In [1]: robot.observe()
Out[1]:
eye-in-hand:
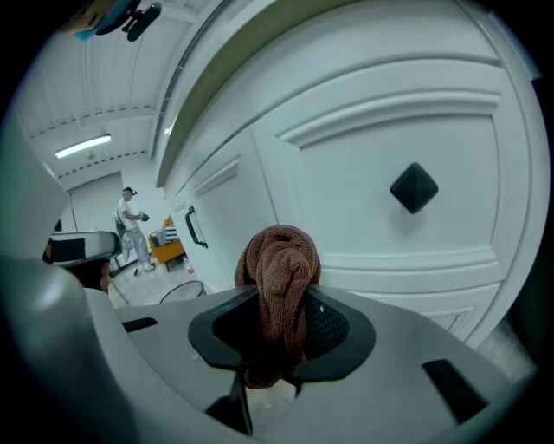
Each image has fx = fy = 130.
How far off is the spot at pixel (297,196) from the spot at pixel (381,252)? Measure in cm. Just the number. 10.5
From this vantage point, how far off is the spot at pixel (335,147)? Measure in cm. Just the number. 10.4
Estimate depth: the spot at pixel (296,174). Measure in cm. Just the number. 13.1
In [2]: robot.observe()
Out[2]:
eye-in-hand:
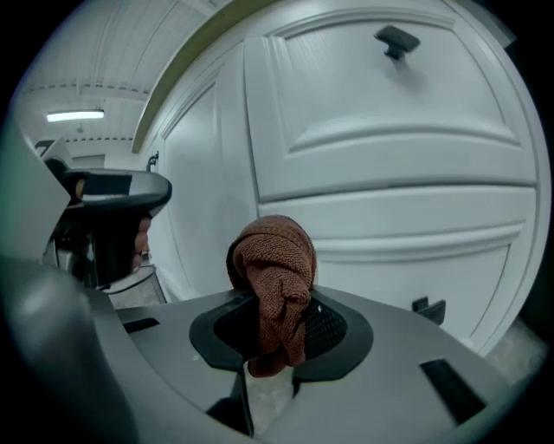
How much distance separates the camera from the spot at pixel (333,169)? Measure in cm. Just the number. 7.9
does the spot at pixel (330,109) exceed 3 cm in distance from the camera Yes.
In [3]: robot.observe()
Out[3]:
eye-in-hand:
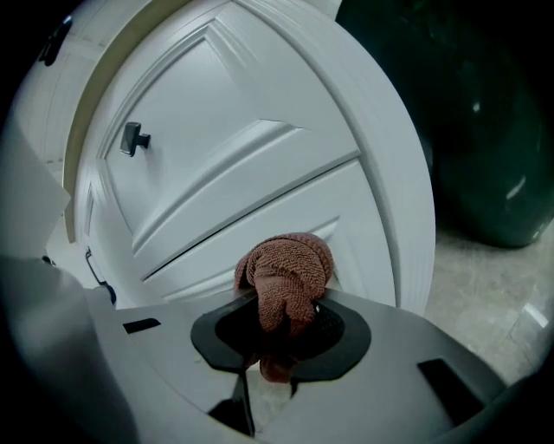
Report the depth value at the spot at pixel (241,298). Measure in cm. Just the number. 7.8
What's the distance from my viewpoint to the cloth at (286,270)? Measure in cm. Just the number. 8.0
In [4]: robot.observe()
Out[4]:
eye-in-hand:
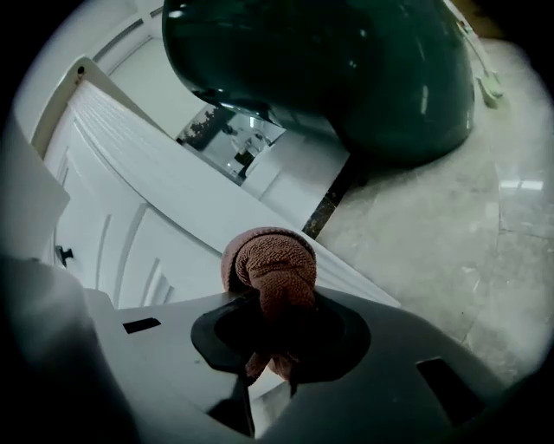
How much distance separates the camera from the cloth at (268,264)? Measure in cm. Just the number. 8.1
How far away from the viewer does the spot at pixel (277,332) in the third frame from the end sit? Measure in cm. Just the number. 7.9
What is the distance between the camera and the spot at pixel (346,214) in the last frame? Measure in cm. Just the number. 56.8
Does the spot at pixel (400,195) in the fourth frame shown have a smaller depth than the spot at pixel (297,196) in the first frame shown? No.
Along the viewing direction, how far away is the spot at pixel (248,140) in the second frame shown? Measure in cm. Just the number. 10.4
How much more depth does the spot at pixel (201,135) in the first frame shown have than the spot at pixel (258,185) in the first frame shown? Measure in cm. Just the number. 4.0
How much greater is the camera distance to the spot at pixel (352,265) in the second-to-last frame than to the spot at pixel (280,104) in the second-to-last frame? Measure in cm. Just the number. 2.7
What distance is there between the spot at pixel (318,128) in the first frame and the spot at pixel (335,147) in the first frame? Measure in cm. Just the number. 2.4
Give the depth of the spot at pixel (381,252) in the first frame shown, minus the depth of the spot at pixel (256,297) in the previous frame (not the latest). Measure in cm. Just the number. 2.9
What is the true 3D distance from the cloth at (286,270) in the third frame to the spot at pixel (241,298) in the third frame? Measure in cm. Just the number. 3.7
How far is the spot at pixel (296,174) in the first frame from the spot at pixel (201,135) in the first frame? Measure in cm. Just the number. 21.6
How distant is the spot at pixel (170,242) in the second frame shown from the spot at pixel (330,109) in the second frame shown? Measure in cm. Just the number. 36.3
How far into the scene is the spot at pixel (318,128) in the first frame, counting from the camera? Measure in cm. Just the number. 10.1
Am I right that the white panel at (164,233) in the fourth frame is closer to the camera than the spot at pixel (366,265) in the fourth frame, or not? Yes.
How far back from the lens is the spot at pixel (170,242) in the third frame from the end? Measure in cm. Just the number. 24.9
